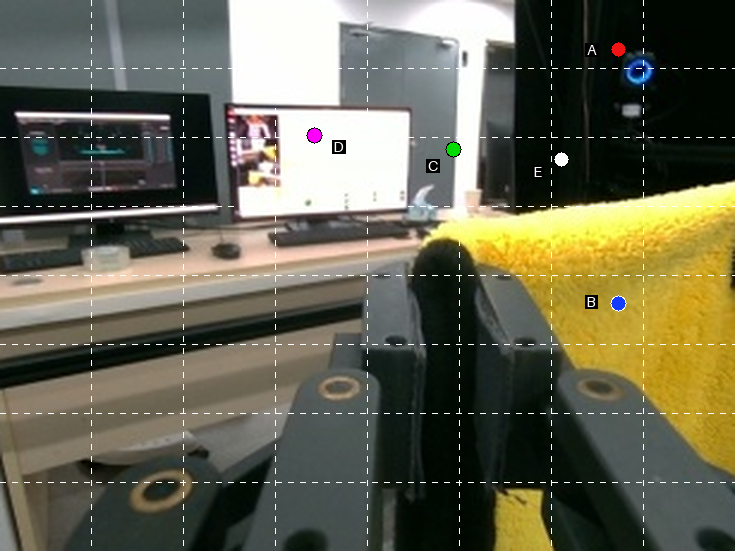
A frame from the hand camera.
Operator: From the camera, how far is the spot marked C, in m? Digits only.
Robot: 5.23
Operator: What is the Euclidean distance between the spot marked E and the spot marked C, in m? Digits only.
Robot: 4.02
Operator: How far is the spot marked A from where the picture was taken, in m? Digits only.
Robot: 1.28
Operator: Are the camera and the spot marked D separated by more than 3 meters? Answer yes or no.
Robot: No
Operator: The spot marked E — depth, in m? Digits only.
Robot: 1.35
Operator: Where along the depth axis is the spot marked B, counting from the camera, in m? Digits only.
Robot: 0.16
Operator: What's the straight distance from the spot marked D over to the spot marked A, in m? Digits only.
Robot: 0.89
